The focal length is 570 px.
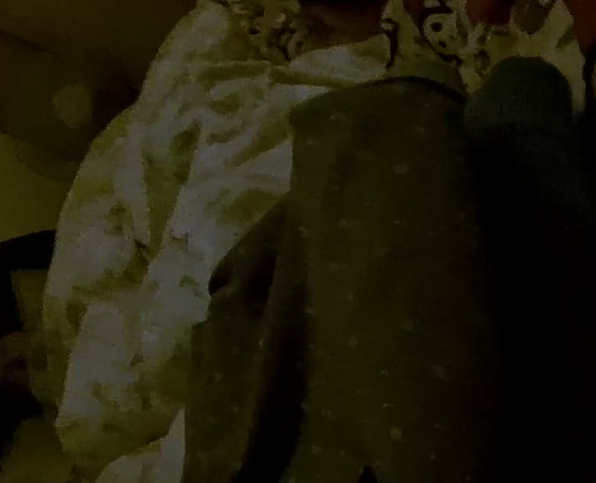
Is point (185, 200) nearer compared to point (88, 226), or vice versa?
point (185, 200)

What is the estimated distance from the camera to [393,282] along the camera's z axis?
120mm

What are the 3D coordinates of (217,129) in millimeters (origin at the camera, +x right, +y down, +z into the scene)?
(-95, -130, 653)

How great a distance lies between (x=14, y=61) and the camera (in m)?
1.854

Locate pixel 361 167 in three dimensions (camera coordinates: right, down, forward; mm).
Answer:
(14, -17, 134)

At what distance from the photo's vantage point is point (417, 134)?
0.133 meters

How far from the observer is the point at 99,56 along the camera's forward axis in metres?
1.885

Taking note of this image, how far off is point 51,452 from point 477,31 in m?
1.095

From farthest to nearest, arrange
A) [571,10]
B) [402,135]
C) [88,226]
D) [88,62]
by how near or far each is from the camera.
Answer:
[88,62]
[88,226]
[571,10]
[402,135]

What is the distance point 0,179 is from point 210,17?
57.27 inches

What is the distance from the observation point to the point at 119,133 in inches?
41.37

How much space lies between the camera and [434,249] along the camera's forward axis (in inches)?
4.73

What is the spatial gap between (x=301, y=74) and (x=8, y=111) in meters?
1.750

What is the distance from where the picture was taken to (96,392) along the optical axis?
687mm

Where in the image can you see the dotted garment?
(379, 275)

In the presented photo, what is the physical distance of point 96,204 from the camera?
2.984ft

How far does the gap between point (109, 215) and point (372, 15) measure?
0.520m

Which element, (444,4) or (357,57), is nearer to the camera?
(444,4)
